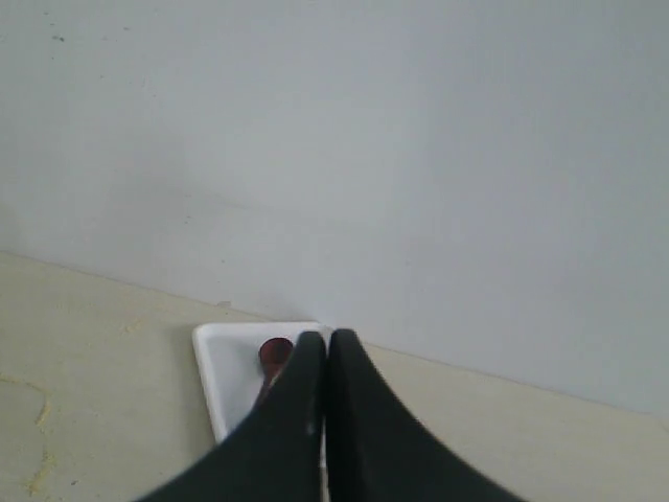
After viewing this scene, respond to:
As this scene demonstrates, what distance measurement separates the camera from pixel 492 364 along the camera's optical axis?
68.9 cm

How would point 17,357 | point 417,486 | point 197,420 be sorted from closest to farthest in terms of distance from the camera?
1. point 417,486
2. point 197,420
3. point 17,357

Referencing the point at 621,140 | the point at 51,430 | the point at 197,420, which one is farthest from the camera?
the point at 621,140

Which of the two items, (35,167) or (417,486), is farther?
(35,167)

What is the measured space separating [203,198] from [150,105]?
13.6 cm

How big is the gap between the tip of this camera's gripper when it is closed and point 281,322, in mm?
589

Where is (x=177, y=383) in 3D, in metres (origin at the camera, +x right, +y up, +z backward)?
(-0.161, -0.161, -0.539)

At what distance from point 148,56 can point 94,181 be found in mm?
188

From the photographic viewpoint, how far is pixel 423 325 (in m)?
0.69

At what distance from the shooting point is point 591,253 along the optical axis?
0.63 meters

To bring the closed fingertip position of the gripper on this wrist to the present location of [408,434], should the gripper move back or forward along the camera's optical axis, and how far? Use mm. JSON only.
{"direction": "back", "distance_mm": 42}

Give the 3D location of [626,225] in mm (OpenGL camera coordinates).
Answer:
(346, 4, -611)

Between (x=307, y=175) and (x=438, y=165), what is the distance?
164mm

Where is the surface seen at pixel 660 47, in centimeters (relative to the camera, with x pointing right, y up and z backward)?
(34.8, 19.3, -55.2)

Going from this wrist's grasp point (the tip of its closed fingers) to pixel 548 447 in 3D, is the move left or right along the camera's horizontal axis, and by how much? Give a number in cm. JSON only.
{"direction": "right", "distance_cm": 23.3}

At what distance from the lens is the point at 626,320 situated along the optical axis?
64.4 cm

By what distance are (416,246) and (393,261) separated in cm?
3.7

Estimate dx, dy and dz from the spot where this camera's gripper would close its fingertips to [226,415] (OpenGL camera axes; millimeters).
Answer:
(-102, -149, -381)

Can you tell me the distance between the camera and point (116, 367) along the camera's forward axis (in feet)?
1.79

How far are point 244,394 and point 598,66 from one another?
51.8cm

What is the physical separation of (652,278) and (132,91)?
0.69 metres

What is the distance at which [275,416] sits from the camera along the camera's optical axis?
8.2 cm

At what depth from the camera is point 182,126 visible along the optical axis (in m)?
0.67

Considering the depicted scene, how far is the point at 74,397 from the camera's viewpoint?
0.49m

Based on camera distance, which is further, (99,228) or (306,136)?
(99,228)

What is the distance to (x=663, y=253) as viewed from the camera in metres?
0.61

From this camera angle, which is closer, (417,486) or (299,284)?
(417,486)
